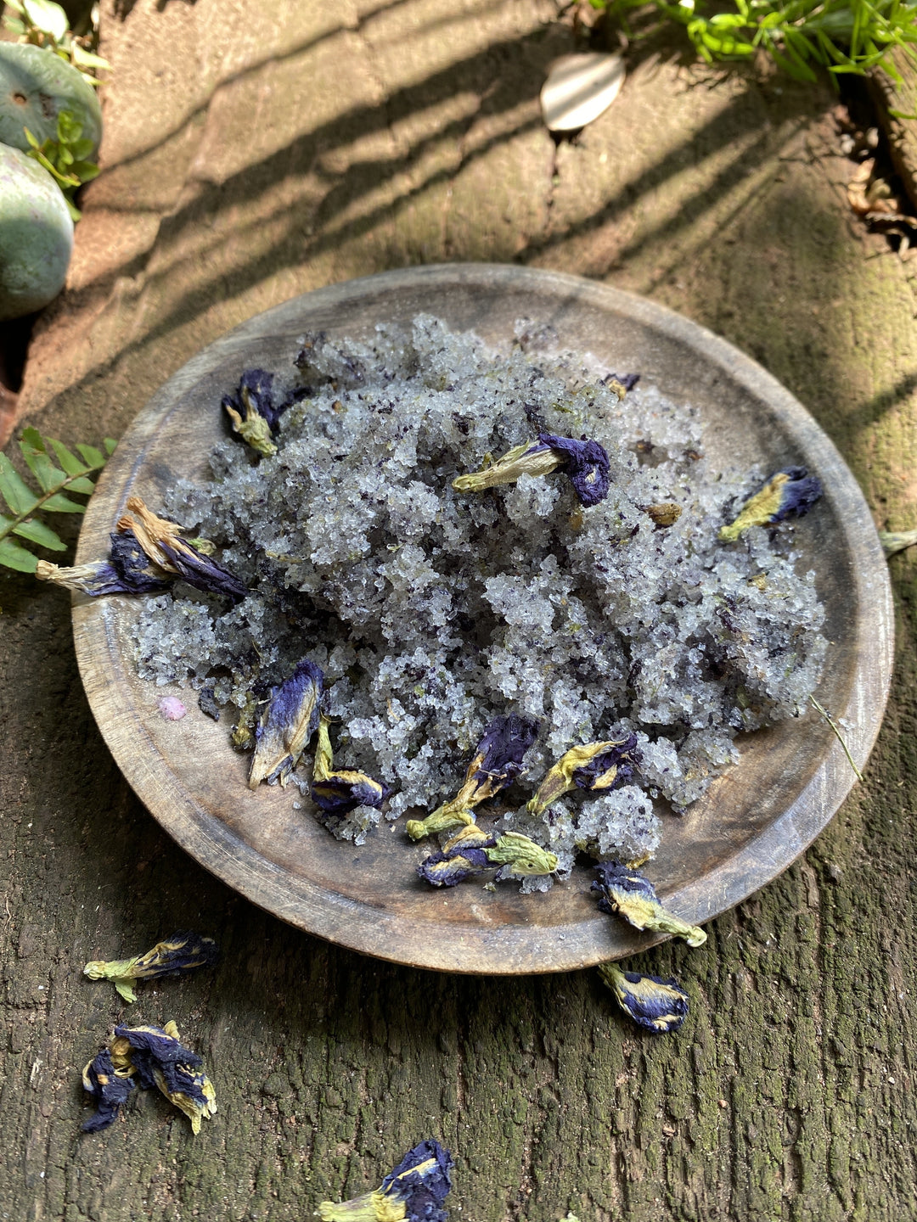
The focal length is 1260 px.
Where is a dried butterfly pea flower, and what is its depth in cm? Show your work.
Location: (544, 463)
Opposite edges: (452, 480), (608, 463)
Size in the image = sqrt((608 - 452)^2 + (480 - 463)^2) = 157 px
Real size ≈ 2.8 cm
Distance = focal length * real size / size in the image = 1260 * 2.8 / 157 = 22.5 cm
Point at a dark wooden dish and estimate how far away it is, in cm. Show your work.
Location: (385, 864)
Opposite edges: (92, 705), (886, 589)
Size in the image = sqrt((886 - 92)^2 + (705 - 589)^2) = 802 px
Real size ≈ 15.0 cm
Distance = focal length * real size / size in the image = 1260 * 15.0 / 802 = 23.6 cm
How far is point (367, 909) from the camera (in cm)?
21.7
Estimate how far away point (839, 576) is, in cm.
25.6
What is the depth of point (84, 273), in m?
0.34
